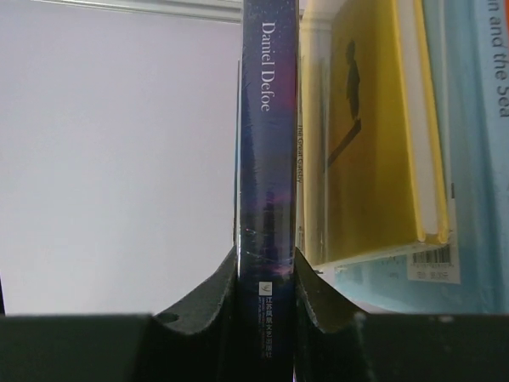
Question: In a left-right flipped copy of this picture, which side would the yellow book @ x=384, y=200 be on relative to the light blue book @ x=484, y=272, right or left?
a: left
b: right
Answer: b

Question: Should a rope on the yellow book @ x=384, y=200 be pulled leftwards to centre it in the frame?
a: no
b: yes
Answer: b

Question: Seen through the back of a slide of this image, which side holds the light blue book @ x=484, y=272, left or right?
a: left
b: right
Answer: a

